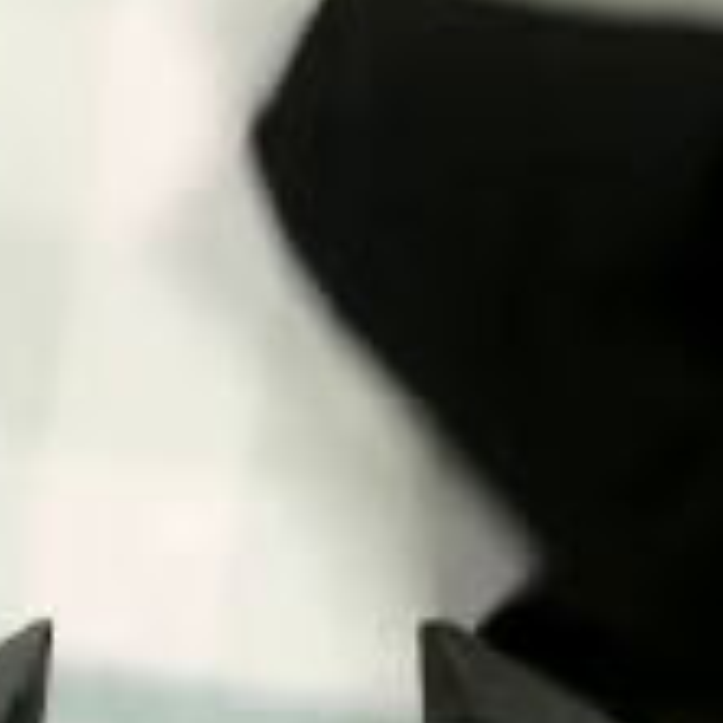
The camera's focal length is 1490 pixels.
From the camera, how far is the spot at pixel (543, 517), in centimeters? 30.4 cm.
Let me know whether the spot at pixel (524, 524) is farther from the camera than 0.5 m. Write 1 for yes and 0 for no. 0
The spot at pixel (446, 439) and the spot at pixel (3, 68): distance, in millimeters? 115 mm.
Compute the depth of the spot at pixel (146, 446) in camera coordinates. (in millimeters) 300 mm.
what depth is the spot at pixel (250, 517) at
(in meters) 0.308 m.
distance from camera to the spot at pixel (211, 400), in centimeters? 29.8 cm.
